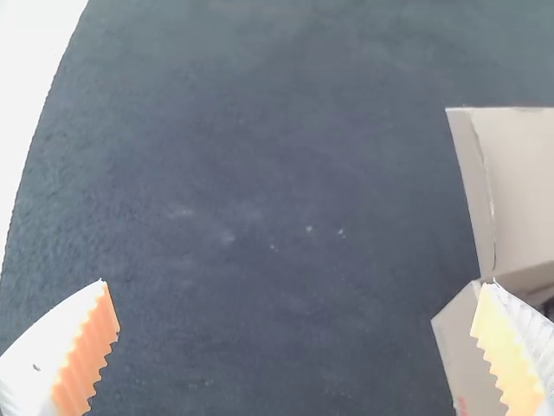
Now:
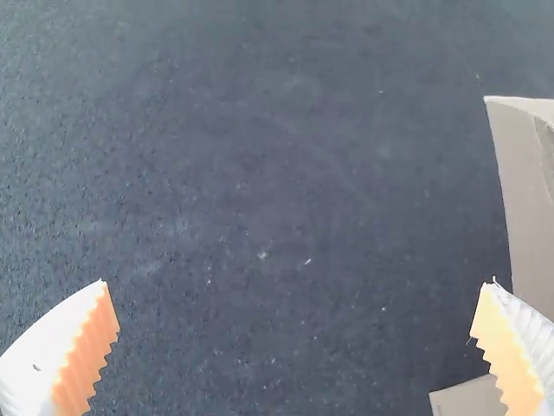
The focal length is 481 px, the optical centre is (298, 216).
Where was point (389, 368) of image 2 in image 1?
[402, 307]
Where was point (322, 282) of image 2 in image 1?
[353, 249]
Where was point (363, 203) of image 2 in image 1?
[379, 197]
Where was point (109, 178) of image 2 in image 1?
[198, 183]
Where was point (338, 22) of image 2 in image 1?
[356, 72]
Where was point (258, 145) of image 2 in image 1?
[304, 160]
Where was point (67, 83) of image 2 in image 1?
[157, 117]
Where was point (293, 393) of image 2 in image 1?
[335, 322]
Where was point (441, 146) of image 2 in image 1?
[435, 159]
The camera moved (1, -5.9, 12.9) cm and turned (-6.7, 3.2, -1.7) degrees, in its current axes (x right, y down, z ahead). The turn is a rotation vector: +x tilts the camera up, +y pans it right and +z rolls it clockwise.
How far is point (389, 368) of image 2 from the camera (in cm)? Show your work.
In image 1: (402, 307)
Lens distortion: too large to triangulate
Depth ≈ 26.9 cm
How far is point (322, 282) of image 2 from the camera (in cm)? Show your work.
In image 1: (353, 249)
Lens distortion: small
Without the rotation = (353, 249) rotated by (6.7, -3.2, 1.7) degrees = (326, 194)
Shift in y = 194 - 282 = -88 px
Pixels from centre = 194 - 216 = -22 px
Depth = (focal length * move down - pixels from centre * move ahead) / shift = (481 * (-5.9) - (-22) * 12.9) / (-88) = (-2837.9 - (-283.8)) / (-88) = -2554.1 / (-88) = 29.0 cm
